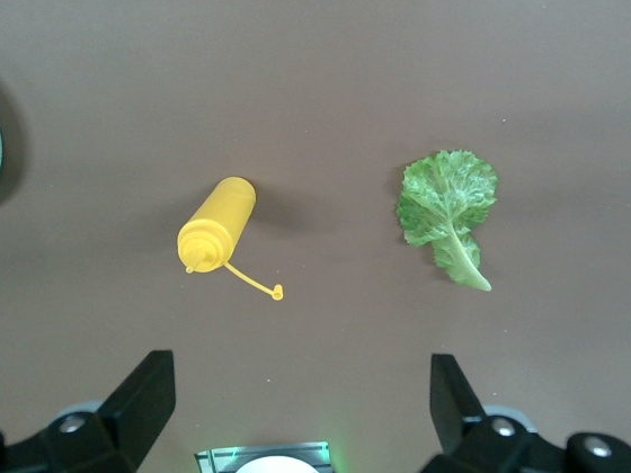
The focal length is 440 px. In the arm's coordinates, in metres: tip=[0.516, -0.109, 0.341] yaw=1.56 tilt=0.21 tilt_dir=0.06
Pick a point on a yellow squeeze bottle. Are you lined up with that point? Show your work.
Yellow squeeze bottle: at (209, 237)
Going straight down, the gripper lands at: (316, 159)
Offset right in the image: about -0.088 m
Offset up in the image: about -0.031 m
Image right, in the arm's axes = (cos(yaw), sin(yaw)) = (cos(1.56), sin(1.56)) = (0.011, 1.000)
Image up, in the arm's axes = (-sin(yaw), cos(yaw)) = (-1.000, 0.011)
Move = offset right * image right + offset up * image up = -0.088 * (0.011, 1.000) + (-0.031) * (-1.000, 0.011) = (0.030, -0.088) m
Target = tip + move = (0.516, -0.109) + (0.030, -0.088) = (0.546, -0.197) m
Distance to move = sqrt(0.030^2 + (-0.088)^2) = 0.093 m
Lined up (within 0.02 m)? 0.093 >= 0.02, so no
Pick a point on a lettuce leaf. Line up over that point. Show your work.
Lettuce leaf: at (449, 186)
Going straight down, the gripper lands at: (316, 159)
Offset right in the image: about 0.147 m
Offset up in the image: about -0.029 m
Image right, in the arm's axes = (cos(yaw), sin(yaw)) = (cos(1.56), sin(1.56)) = (0.011, 1.000)
Image up, in the arm's axes = (-sin(yaw), cos(yaw)) = (-1.000, 0.011)
Move = offset right * image right + offset up * image up = 0.147 * (0.011, 1.000) + (-0.029) * (-1.000, 0.011) = (0.031, 0.147) m
Target = tip + move = (0.516, -0.109) + (0.031, 0.147) = (0.547, 0.038) m
Distance to move = sqrt(0.031^2 + 0.147^2) = 0.150 m
Lined up before moving (within 0.02 m)? 0.150 >= 0.02, so no
